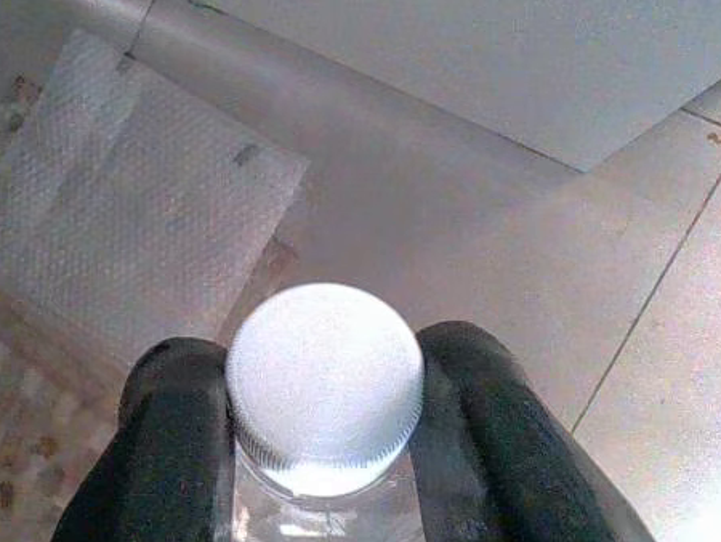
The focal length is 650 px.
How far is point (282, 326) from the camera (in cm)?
9.1
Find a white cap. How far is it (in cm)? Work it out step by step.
Pixel: (326, 363)
Edge pixels: (324, 284), (324, 496)
Size in pixels = 496 - 284 = 212 px
Actual size ≈ 3.0 cm
Depth = focal length × actual size / size in pixels = 650 × 3.0 / 212 = 9.2 cm
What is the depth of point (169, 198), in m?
0.70
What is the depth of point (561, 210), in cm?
61.9
